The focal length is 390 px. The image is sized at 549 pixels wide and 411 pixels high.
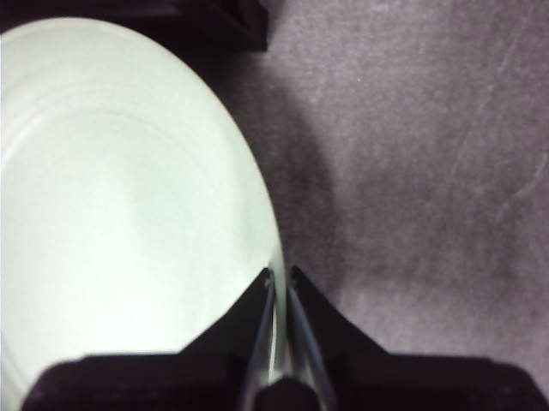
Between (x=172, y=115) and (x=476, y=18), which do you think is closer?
(x=476, y=18)

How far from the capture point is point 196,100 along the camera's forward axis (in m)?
0.14

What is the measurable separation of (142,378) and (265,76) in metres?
0.12

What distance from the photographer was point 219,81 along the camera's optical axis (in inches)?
5.91

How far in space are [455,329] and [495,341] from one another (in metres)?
0.01

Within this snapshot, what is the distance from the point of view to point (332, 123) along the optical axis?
0.14 metres

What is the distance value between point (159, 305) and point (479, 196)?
0.13 metres

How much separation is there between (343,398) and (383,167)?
0.09 m

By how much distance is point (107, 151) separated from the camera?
0.529 ft

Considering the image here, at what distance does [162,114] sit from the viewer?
0.15 meters

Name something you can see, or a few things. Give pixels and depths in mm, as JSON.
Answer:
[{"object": "green plate", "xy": [121, 197], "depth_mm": 163}]

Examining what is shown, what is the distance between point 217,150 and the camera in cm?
14.1

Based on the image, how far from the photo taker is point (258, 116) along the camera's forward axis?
0.15 meters

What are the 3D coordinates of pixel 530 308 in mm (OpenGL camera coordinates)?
(78, -33, -121)

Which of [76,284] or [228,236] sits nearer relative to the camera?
[228,236]

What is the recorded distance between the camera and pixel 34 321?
0.18 m

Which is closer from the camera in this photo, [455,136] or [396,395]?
[396,395]

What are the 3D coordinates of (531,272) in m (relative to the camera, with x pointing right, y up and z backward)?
(0.077, -0.021, -0.120)
